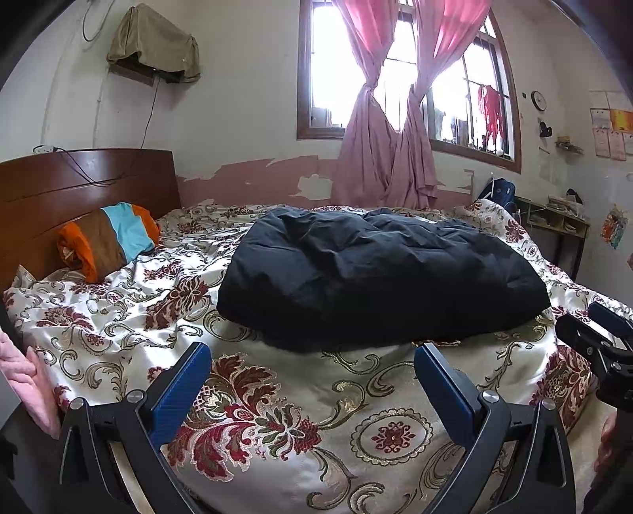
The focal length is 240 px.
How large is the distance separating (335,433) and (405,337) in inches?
6.44

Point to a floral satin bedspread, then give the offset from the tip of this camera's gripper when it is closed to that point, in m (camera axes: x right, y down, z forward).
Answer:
[277, 415], offset (-0.036, 0.112, 0.094)

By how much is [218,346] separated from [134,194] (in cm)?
117.5

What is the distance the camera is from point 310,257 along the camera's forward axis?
1.136 ft

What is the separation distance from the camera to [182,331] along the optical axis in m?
0.336

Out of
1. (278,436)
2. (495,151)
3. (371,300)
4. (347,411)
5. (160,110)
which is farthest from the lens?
(495,151)

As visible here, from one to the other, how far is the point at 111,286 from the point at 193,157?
4.097 feet

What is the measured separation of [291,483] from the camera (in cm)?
15.7

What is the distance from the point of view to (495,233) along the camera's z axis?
3.517 ft

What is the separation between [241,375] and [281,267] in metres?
0.152

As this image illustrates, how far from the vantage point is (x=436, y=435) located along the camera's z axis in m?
0.191

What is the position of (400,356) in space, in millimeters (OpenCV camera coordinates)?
(114, 105, 288)

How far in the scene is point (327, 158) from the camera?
1429mm

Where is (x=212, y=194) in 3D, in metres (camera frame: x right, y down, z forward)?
(-0.696, -0.565, 1.536)

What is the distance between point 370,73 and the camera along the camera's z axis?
1168mm

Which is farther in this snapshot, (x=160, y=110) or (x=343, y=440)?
(x=160, y=110)

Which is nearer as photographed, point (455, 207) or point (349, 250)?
point (349, 250)

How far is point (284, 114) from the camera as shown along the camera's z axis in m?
1.323
